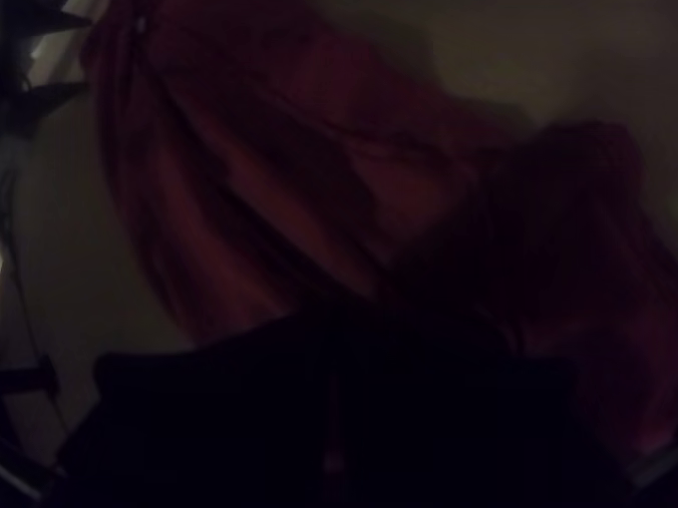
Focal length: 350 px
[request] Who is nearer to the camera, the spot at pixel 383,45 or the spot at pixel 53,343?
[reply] The spot at pixel 383,45
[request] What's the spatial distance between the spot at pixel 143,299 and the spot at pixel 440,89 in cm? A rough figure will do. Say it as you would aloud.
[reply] Twenty-three centimetres
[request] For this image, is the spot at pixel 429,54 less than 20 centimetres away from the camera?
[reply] Yes
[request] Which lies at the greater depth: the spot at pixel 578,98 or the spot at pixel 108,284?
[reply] The spot at pixel 108,284
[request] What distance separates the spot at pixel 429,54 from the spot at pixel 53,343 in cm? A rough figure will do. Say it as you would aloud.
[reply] Forty-three centimetres
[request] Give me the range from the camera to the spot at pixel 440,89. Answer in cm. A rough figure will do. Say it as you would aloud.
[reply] Fifteen centimetres
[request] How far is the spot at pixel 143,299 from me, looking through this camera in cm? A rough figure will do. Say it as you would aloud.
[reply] Twenty-one centimetres
